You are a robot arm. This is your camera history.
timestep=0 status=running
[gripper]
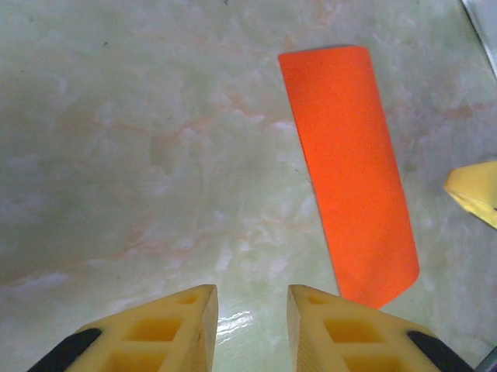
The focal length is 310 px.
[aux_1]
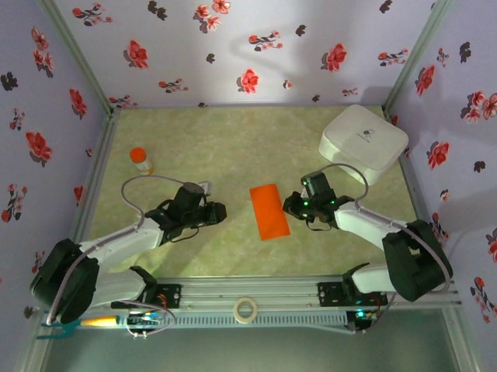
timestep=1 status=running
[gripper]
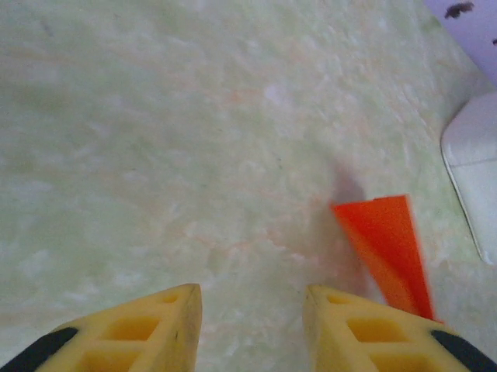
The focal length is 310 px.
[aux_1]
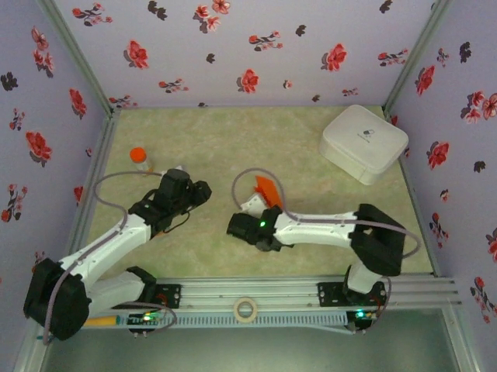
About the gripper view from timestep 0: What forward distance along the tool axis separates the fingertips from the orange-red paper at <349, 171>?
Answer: 14.1 cm
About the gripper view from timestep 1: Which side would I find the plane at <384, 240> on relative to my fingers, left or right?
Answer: Right
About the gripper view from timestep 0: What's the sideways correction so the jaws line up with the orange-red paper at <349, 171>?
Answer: Right 7.3 cm
